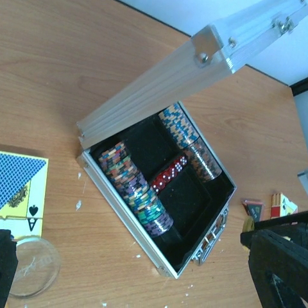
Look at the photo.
Q: Tell me whether the blue-backed card box @ (9, 192) sits left of the fingers. (Y/N)
A: Y
Q: Determine the axial distance between the fingertips and the blue-backed card box @ (9, 192). Roughly is fine. Answer in a sentence.
A: The blue-backed card box @ (9, 192) is 6 inches ahead.
